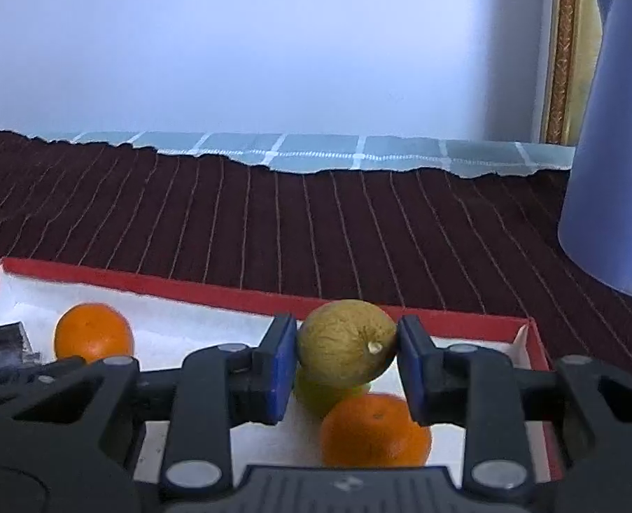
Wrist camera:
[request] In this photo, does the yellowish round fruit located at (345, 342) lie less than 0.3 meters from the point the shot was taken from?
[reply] Yep.
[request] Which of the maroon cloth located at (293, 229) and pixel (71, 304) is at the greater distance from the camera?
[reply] The maroon cloth located at (293, 229).
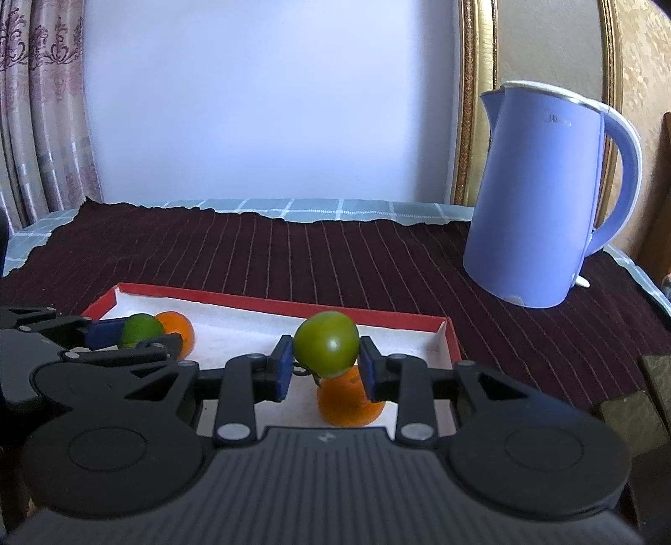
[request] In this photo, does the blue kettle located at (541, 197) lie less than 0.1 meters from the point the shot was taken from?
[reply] Nope.
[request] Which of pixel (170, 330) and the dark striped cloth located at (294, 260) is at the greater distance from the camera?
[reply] The dark striped cloth located at (294, 260).
